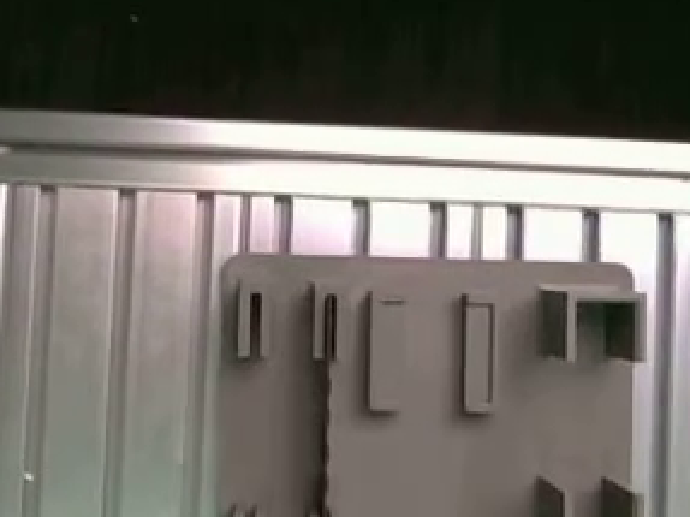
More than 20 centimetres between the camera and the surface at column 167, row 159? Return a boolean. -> True
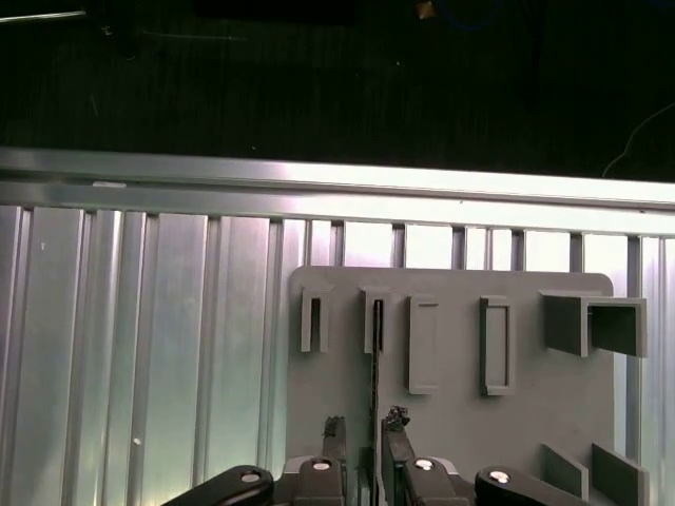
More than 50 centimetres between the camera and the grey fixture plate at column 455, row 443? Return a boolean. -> False
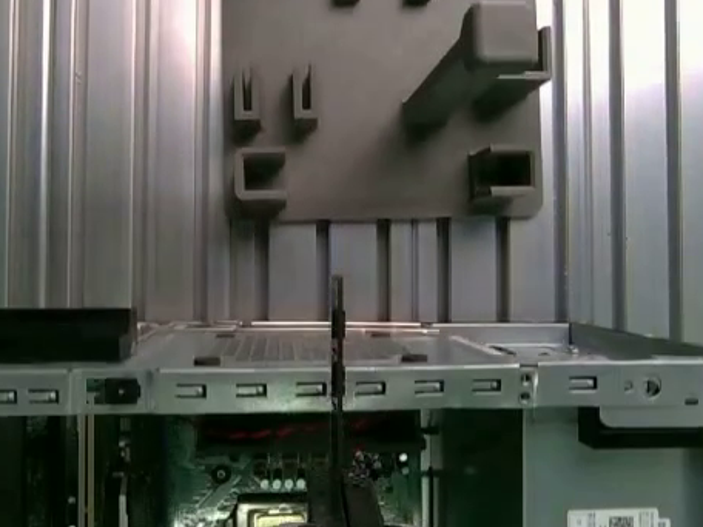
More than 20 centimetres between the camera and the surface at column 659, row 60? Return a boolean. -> True
